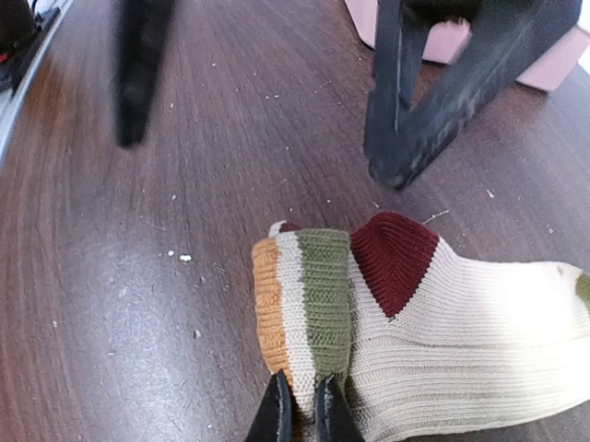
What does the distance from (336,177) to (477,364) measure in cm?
10.7

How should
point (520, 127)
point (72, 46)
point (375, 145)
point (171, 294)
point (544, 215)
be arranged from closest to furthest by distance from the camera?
point (375, 145) → point (171, 294) → point (544, 215) → point (520, 127) → point (72, 46)

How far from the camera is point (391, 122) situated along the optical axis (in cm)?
8.2

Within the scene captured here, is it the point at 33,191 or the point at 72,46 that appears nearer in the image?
the point at 33,191

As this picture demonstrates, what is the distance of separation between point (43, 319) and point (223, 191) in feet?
0.349

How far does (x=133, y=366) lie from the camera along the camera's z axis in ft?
0.328

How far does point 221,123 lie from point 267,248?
9.8cm

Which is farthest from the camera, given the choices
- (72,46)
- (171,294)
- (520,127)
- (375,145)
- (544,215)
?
(72,46)

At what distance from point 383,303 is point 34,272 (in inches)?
6.38

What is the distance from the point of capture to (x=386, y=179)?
0.274 feet

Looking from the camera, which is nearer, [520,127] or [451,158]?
[451,158]

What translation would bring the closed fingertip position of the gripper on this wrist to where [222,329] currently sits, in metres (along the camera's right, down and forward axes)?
(-0.031, -0.013, 0.019)

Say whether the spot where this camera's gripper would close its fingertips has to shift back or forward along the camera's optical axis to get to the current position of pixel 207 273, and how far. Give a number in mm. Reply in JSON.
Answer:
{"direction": "forward", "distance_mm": 30}

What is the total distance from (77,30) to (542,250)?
0.448 m

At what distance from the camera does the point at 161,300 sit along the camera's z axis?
11.4 cm

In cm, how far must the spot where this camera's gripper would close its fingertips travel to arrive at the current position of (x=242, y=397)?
2.5

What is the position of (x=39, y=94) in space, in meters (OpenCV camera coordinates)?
(-0.214, -0.103, 0.181)

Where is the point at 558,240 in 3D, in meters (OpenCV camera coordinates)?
(0.152, 0.013, 0.140)

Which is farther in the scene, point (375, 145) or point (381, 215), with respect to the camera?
point (381, 215)

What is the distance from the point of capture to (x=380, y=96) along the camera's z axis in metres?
0.087

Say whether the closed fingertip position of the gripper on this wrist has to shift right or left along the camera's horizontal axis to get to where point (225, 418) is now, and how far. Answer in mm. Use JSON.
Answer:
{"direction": "left", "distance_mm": 28}

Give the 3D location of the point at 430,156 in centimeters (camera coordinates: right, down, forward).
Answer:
(3.3, -1.6, 7.3)

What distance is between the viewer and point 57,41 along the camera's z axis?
0.745ft

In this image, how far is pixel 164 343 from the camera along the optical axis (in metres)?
0.106

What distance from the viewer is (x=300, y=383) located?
78 millimetres

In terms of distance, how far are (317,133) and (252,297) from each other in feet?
0.306

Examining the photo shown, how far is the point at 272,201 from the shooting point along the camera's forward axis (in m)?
0.141
